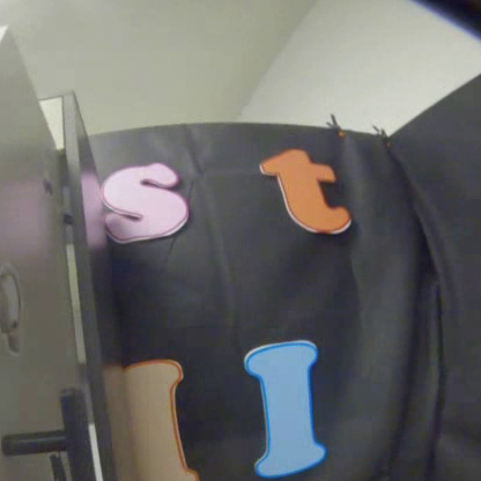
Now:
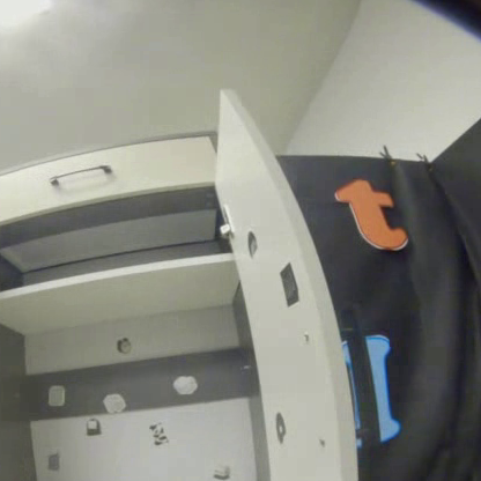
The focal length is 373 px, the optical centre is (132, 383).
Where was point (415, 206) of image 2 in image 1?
[364, 182]
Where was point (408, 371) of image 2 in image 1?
[343, 382]
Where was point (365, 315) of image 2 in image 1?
[291, 311]
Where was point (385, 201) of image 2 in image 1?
[325, 175]
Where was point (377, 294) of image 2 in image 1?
[306, 286]
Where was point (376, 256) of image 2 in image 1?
[308, 239]
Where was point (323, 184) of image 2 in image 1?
[252, 154]
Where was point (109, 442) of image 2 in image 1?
out of view
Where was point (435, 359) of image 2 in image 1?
[377, 368]
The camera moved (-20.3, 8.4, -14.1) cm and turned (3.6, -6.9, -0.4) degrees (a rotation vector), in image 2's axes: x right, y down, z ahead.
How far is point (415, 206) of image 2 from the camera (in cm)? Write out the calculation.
Same point in image 1: (364, 182)
Lens distortion: too large to triangulate
Estimated depth ≈ 79.1 cm
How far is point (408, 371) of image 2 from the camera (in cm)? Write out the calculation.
Same point in image 1: (343, 382)
Lens distortion: too large to triangulate
Estimated depth ≈ 80.1 cm
